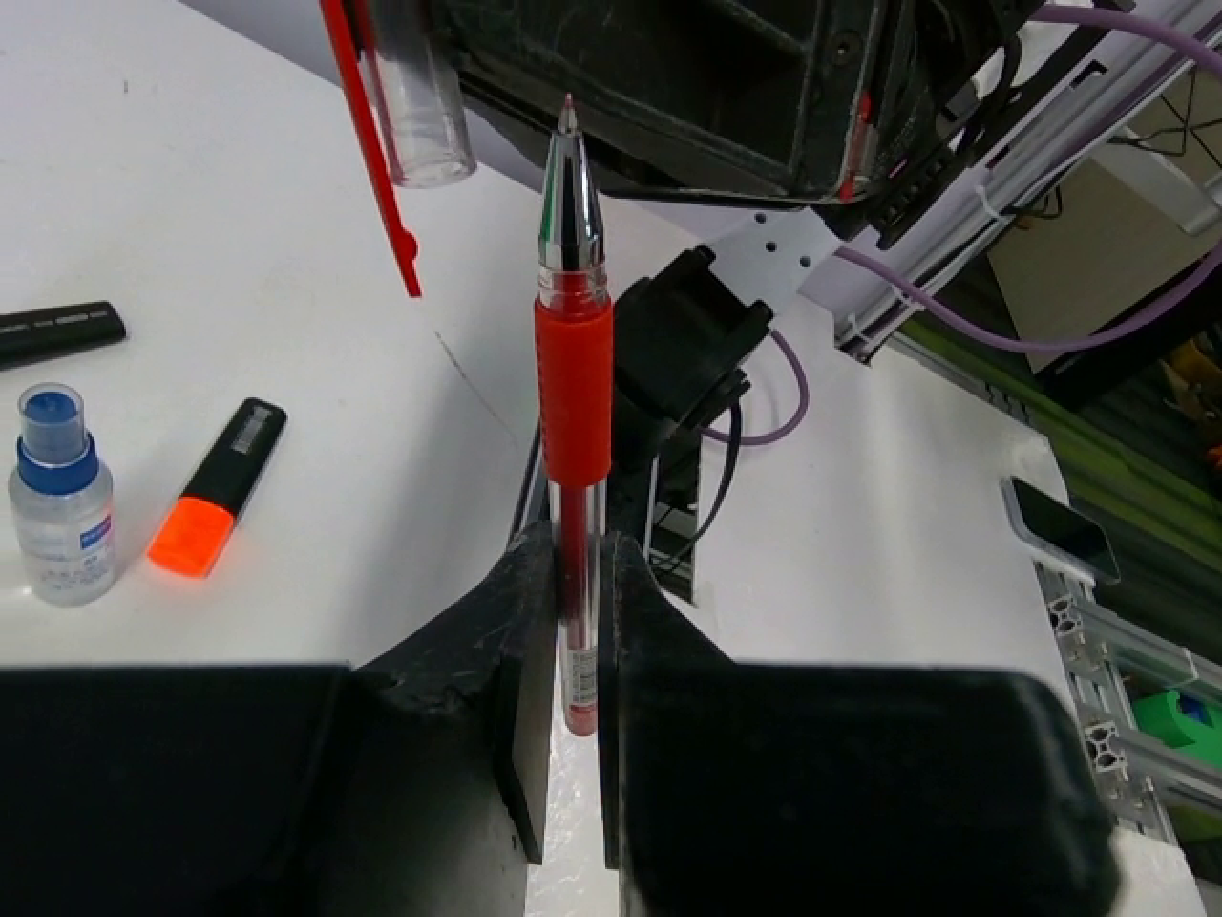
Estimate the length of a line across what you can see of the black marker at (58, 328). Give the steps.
Actual span ≈ 2.4 cm
Edge pixels: (54, 307), (64, 354)
Apparent span = √((64 - 54)² + (354 - 307)²) = 48 px
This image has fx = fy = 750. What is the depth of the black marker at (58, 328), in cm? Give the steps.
Depth = focal length × actual span / apparent span = 750 × 2.4 / 48 = 37.5 cm
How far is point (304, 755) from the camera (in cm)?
3.2
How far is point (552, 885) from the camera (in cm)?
34.5
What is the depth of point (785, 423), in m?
0.647
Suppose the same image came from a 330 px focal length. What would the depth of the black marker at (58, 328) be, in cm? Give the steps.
Depth = focal length × actual span / apparent span = 330 × 2.4 / 48 = 16.5 cm
